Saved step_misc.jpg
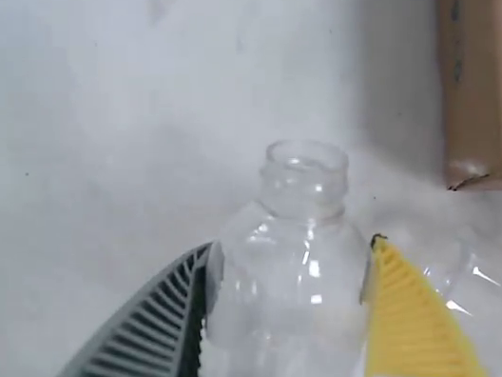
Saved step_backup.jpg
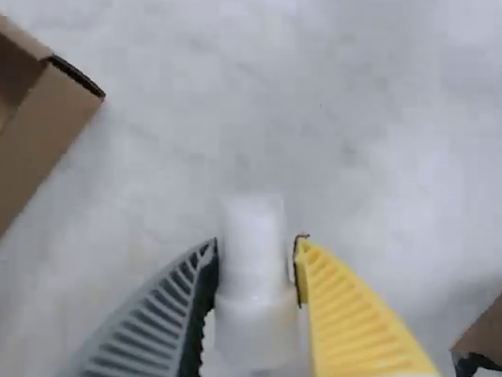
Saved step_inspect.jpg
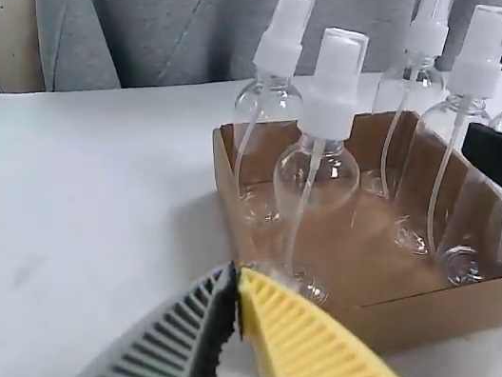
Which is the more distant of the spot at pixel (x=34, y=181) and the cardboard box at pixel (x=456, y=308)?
spot at pixel (x=34, y=181)
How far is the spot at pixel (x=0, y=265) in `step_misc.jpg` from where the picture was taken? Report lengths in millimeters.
196
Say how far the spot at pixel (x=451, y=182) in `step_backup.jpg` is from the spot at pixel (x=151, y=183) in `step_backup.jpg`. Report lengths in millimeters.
143
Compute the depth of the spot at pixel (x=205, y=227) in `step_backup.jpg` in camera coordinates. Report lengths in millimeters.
207
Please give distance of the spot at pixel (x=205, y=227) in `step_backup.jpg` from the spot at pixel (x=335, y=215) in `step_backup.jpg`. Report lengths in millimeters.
62
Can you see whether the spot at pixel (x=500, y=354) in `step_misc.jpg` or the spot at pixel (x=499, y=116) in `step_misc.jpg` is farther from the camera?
spot at pixel (x=500, y=354) in `step_misc.jpg`
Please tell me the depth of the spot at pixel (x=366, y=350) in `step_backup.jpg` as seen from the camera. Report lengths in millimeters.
90
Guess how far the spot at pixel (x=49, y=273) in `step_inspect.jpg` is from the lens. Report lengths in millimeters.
328
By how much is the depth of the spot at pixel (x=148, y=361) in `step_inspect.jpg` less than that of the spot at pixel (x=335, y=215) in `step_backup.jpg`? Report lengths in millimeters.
115
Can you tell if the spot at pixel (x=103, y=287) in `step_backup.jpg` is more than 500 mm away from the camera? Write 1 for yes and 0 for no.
0
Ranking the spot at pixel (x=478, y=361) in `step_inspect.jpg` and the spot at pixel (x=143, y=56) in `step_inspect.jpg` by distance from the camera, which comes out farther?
spot at pixel (x=143, y=56) in `step_inspect.jpg`
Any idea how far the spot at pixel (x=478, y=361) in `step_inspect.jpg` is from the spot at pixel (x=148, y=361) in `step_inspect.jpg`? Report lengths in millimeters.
240
